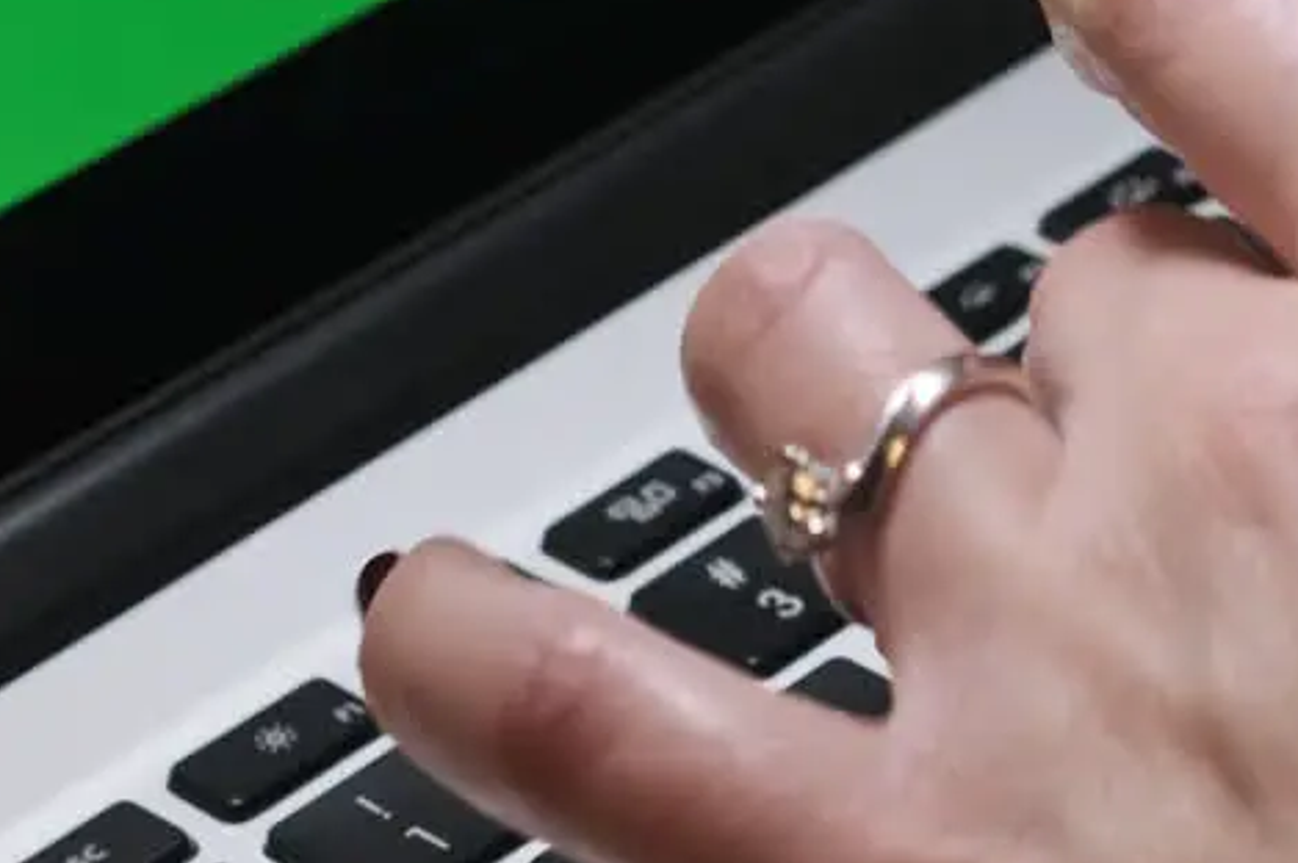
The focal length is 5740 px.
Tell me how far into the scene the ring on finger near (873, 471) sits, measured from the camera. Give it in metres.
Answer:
0.394 meters
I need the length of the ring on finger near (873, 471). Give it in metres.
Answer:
0.021 meters
